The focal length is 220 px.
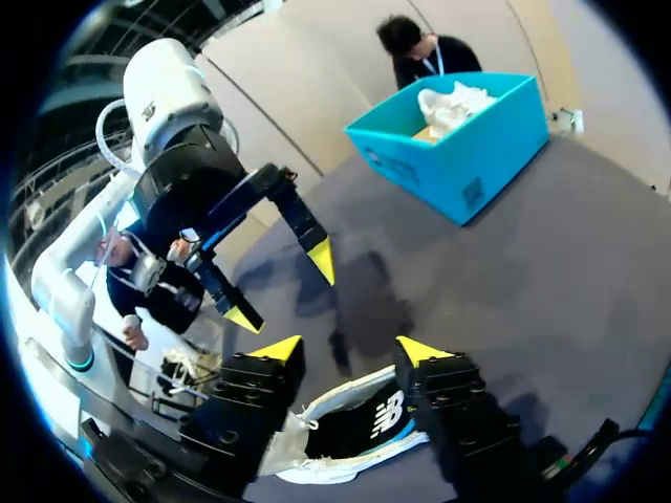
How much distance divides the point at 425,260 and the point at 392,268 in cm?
5.4

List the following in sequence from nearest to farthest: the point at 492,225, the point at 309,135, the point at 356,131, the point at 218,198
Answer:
the point at 218,198 < the point at 492,225 < the point at 356,131 < the point at 309,135

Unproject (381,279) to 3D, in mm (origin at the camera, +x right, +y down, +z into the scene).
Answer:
(48, 34, 345)

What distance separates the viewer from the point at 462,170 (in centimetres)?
24.2

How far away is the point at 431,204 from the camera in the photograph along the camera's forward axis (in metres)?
0.36

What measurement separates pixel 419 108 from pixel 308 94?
1.08 meters

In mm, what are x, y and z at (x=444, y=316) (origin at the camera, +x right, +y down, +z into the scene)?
(115, 73, 248)

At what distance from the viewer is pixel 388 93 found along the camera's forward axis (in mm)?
1359

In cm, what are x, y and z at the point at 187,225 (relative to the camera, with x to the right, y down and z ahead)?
(-12.8, -2.5, 13.8)

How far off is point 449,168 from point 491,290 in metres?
0.16

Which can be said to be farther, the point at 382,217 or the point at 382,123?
the point at 382,123

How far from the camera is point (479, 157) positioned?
0.24m

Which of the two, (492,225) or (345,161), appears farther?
(345,161)

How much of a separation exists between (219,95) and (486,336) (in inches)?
68.71

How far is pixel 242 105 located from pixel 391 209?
1.38 meters

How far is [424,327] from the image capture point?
0.26m

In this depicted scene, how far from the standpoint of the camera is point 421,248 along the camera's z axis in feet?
1.08

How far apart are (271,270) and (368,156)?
404 millimetres

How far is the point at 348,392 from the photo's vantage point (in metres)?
0.17

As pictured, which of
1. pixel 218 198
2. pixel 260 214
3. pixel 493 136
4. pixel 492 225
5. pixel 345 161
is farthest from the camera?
pixel 260 214

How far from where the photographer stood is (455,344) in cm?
22.0

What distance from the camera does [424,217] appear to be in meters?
0.36

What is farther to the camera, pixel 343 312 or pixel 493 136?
pixel 343 312
